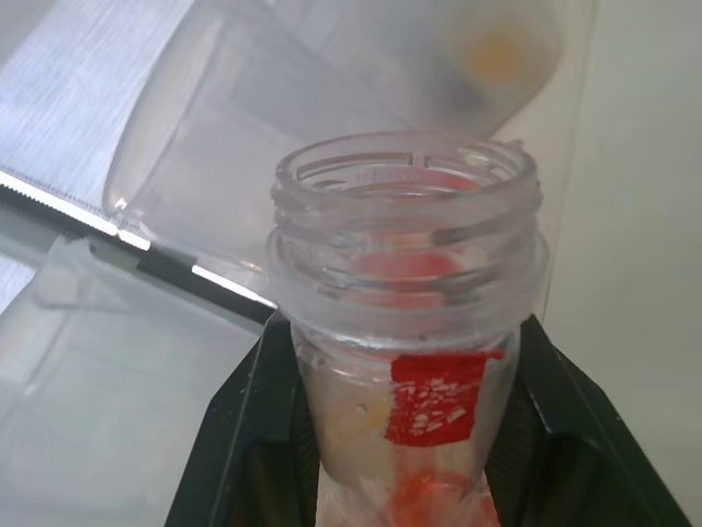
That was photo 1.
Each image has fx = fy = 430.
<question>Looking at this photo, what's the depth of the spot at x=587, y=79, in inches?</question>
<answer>I'd say 13.6 inches.</answer>
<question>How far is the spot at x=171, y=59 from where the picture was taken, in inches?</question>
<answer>That's 11.5 inches.</answer>
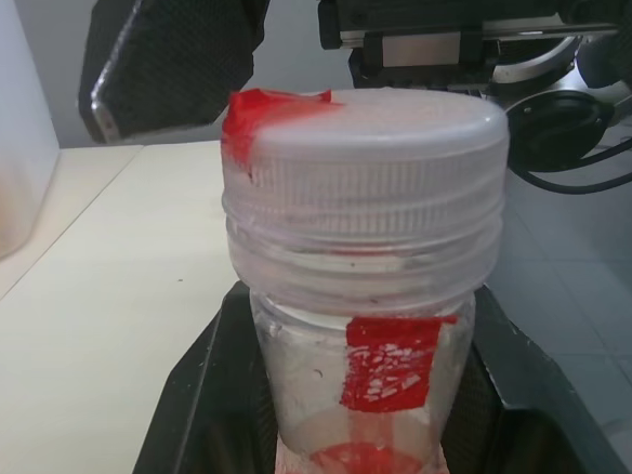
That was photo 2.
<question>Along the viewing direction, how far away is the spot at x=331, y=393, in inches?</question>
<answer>Estimated at 2.3 inches.</answer>
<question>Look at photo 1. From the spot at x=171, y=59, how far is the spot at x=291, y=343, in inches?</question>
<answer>Close to 11.5 inches.</answer>
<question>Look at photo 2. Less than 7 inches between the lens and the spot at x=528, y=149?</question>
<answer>no</answer>
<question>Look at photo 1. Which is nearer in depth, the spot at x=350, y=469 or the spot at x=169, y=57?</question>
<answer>The spot at x=350, y=469 is closer.</answer>
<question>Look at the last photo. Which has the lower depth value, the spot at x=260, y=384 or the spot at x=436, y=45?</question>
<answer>The closer one is the spot at x=260, y=384.</answer>
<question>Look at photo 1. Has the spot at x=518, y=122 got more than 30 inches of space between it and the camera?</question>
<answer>no</answer>
